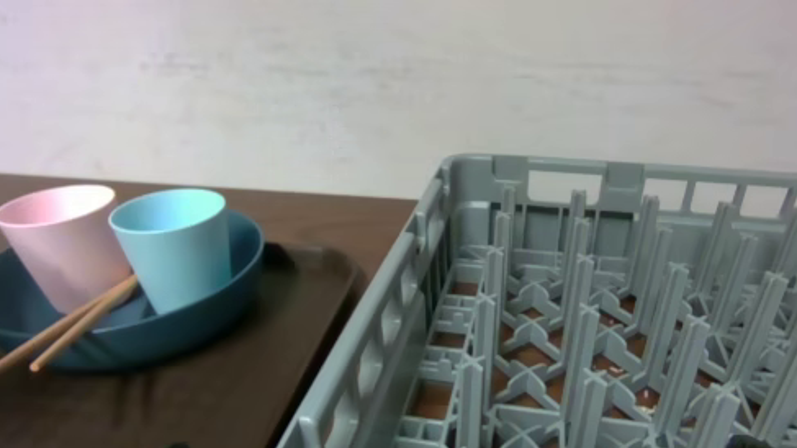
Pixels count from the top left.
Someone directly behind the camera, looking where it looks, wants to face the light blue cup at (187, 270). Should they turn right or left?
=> left
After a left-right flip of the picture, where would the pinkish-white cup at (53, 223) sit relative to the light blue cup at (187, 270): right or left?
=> right
